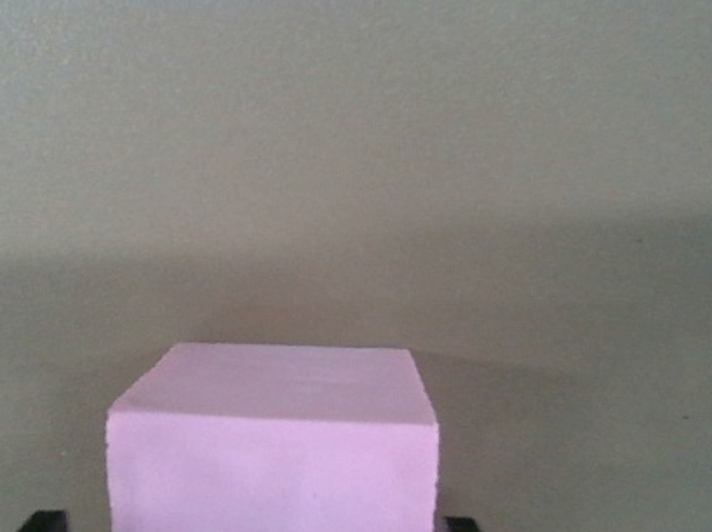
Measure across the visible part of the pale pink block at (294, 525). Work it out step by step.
True size ≈ 5.8 cm
Edge pixels: (112, 519), (432, 530)
Size in pixels = √((432 - 112)² + (530 - 519)²) = 320 px
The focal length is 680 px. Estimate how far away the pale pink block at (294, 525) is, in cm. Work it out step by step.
Depth = focal length × true size / size in pixels = 680 × 5.8 / 320 = 12.3 cm
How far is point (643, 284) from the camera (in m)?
0.171
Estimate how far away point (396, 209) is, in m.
0.167
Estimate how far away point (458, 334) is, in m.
0.176
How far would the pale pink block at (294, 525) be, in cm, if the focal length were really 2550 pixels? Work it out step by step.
Depth = focal length × true size / size in pixels = 2550 × 5.8 / 320 = 46.2 cm
